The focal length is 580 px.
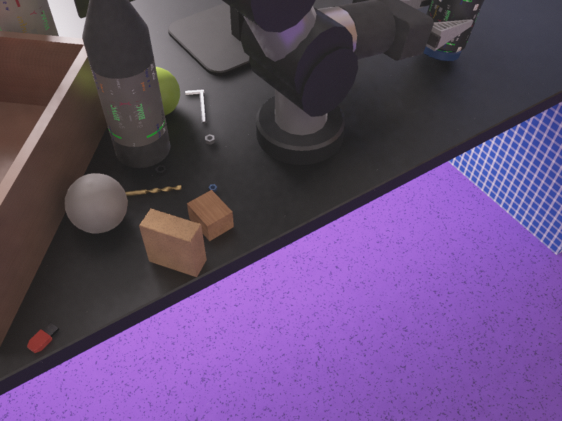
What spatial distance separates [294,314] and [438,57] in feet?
2.56

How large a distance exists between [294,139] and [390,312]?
2.710 ft

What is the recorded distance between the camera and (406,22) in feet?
2.50

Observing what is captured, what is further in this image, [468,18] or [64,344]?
[468,18]

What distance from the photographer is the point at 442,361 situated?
1397 mm

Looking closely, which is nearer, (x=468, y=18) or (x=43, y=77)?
(x=43, y=77)

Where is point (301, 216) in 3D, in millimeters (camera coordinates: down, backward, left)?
(8, -742, -26)

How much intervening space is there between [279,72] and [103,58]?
0.20 meters

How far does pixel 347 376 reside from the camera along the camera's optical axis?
1369mm

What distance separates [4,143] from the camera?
0.82 metres

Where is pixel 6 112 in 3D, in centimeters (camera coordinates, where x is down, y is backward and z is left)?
(-14.5, -85.7, 40.5)

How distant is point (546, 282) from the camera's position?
154.3cm

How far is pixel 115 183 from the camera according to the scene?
69.5 cm

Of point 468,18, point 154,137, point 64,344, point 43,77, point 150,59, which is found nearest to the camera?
point 64,344

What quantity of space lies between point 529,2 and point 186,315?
1.03 m

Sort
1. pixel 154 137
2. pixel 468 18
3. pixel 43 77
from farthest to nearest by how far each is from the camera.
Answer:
pixel 468 18 > pixel 43 77 > pixel 154 137

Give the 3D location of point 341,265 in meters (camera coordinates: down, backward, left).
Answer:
(0.149, -1.570, -0.162)

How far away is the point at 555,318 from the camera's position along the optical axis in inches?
58.06

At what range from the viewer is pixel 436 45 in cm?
80.2

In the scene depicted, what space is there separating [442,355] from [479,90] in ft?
2.42

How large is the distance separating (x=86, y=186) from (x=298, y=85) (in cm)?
27.3

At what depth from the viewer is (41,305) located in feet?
2.15
